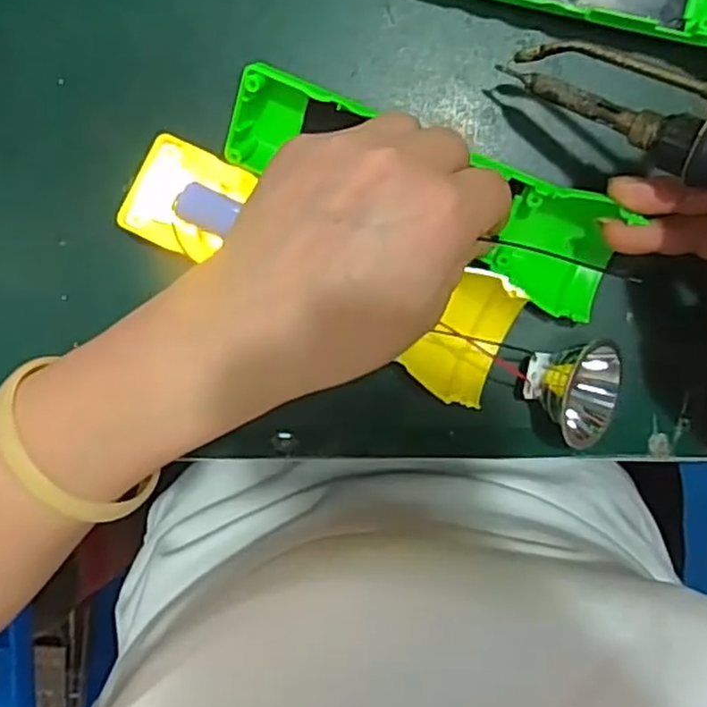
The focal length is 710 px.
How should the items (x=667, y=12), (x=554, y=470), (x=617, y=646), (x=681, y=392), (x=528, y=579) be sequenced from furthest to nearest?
(x=554, y=470) → (x=681, y=392) → (x=667, y=12) → (x=528, y=579) → (x=617, y=646)

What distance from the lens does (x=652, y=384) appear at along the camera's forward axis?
306mm

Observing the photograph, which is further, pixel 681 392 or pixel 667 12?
pixel 681 392

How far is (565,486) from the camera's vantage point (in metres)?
0.37

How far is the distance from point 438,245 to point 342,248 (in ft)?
0.10

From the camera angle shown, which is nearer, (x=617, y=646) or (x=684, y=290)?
(x=617, y=646)

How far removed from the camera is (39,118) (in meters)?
0.30

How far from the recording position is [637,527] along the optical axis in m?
0.38

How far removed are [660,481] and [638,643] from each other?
0.30 meters

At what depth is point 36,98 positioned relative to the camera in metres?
0.30

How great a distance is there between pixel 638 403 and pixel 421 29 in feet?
0.60

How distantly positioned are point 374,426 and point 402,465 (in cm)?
6.7

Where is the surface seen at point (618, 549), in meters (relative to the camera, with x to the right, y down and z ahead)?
(0.126, 0.091, 0.344)

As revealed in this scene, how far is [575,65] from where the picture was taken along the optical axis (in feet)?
0.94

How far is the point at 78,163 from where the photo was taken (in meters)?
0.30

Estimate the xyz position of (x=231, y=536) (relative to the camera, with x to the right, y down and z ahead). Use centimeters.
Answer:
(-5.8, 8.6, 34.7)

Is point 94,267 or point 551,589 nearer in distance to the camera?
point 551,589

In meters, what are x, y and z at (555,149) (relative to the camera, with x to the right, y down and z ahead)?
(0.086, -0.087, 0.294)

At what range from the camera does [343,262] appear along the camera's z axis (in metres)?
0.20

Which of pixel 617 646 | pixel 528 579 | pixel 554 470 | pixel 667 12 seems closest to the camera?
pixel 617 646

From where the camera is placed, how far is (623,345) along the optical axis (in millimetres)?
304

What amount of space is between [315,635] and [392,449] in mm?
110

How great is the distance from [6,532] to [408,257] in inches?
5.96
